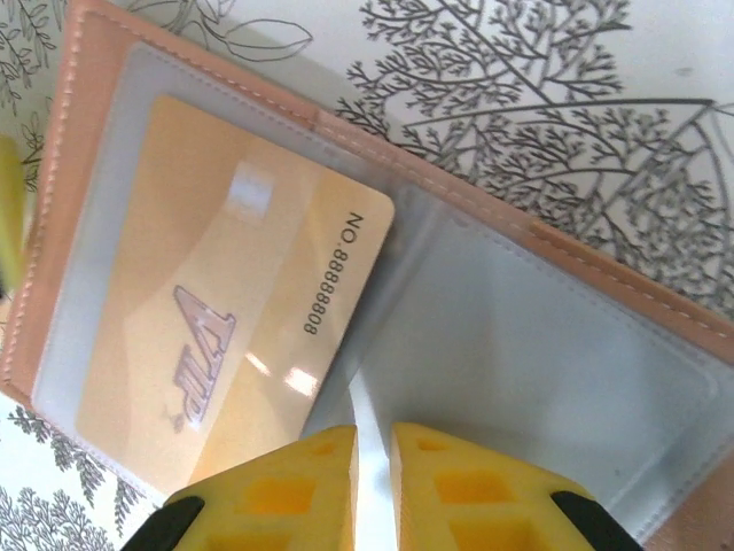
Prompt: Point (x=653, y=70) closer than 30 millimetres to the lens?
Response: No

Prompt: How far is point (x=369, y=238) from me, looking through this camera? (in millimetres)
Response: Around 89 millimetres

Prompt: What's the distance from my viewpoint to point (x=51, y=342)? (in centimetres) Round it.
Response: Around 13 centimetres

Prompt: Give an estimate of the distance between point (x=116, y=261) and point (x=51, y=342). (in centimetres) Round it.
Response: Around 4 centimetres

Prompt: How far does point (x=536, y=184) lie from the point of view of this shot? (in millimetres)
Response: Around 80 millimetres

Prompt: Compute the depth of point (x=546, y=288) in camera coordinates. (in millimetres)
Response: Around 82 millimetres

